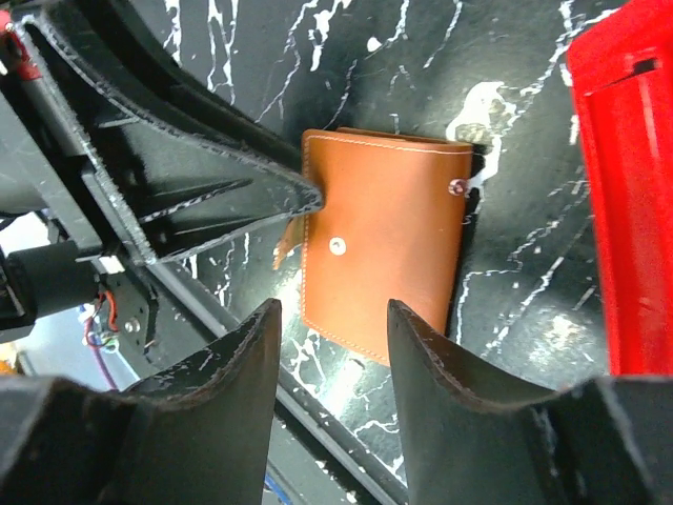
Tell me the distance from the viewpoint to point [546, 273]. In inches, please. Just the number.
6.3
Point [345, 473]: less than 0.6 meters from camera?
yep
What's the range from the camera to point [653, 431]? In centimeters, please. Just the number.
3.2
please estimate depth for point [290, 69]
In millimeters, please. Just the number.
210
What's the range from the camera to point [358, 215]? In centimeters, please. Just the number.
18.4
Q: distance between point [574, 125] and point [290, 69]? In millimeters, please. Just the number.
136
